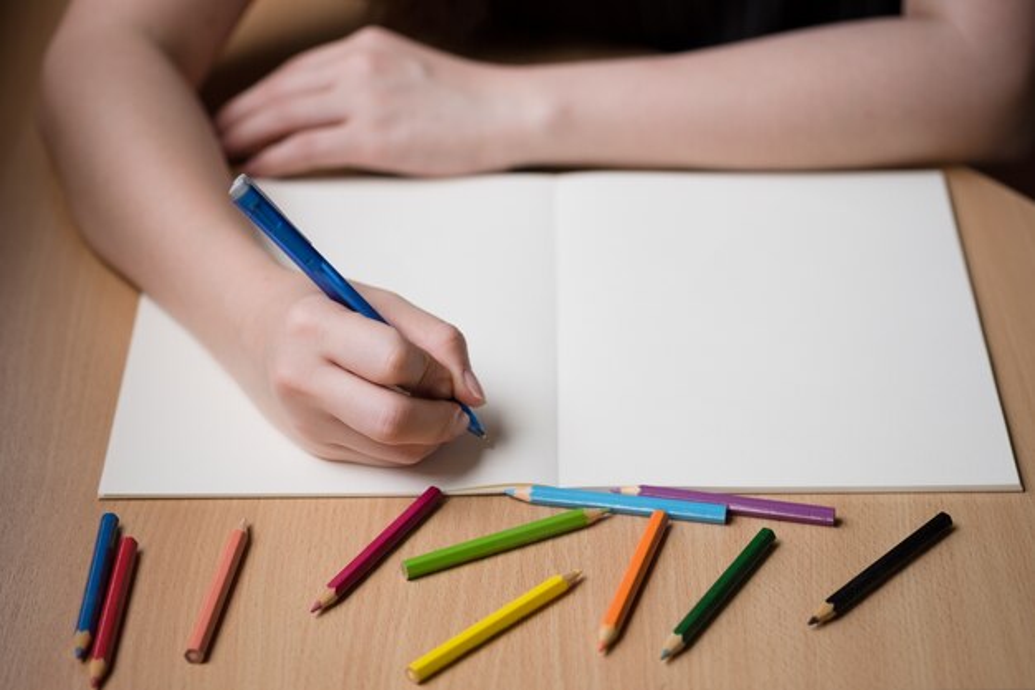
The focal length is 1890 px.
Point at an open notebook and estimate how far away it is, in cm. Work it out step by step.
Location: (629, 338)
Edges: (126, 371), (979, 325)
Apparent size = sqrt((979 - 126)**2 + (371 - 325)**2) = 854 px
Actual size ~ 36.0 cm
Distance = focal length * actual size / apparent size = 1890 * 36.0 / 854 = 79.7 cm
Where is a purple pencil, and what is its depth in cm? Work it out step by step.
Location: (743, 505)
Edges: (617, 488), (835, 518)
Apparent size = sqrt((835 - 617)**2 + (518 - 488)**2) = 220 px
Actual size ~ 8.6 cm
Distance = focal length * actual size / apparent size = 1890 * 8.6 / 220 = 73.9 cm
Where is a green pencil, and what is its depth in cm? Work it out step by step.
Location: (500, 541)
Edges: (402, 571), (605, 512)
Apparent size = sqrt((605 - 402)**2 + (571 - 512)**2) = 211 px
Actual size ~ 8.2 cm
Distance = focal length * actual size / apparent size = 1890 * 8.2 / 211 = 73.5 cm
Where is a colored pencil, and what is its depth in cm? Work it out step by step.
Location: (619, 503)
Edges: (503, 492), (724, 515)
Apparent size = sqrt((724 - 503)**2 + (515 - 492)**2) = 222 px
Actual size ~ 8.7 cm
Distance = focal length * actual size / apparent size = 1890 * 8.7 / 222 = 74.1 cm
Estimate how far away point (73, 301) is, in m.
0.83
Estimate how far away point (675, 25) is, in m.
0.97
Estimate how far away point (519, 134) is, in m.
0.87
